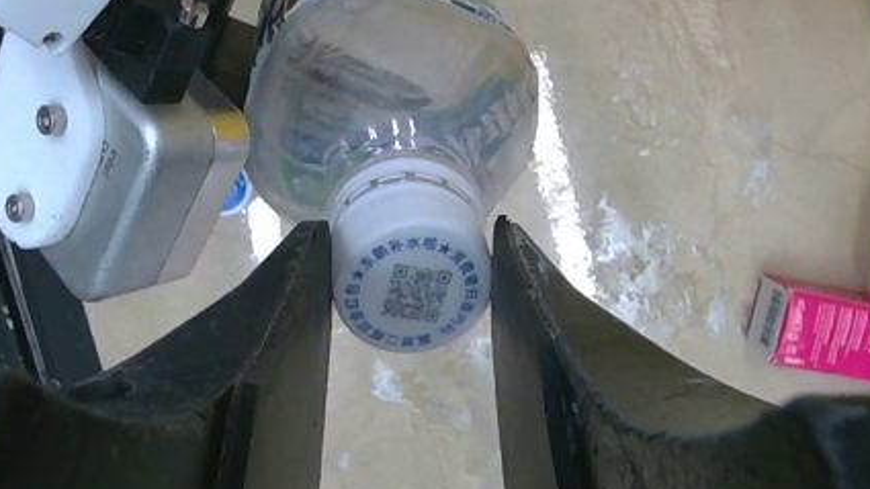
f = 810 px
moving the pink box seen at <819, 328> right: does that increase its distance from the gripper? Write 1 for yes and 0 for no.
1

If the gripper were moved 18 centimeters forward, would its fingertips stop short of the pink box seen at <819, 328>? Write 1 for yes and 0 for no.
0

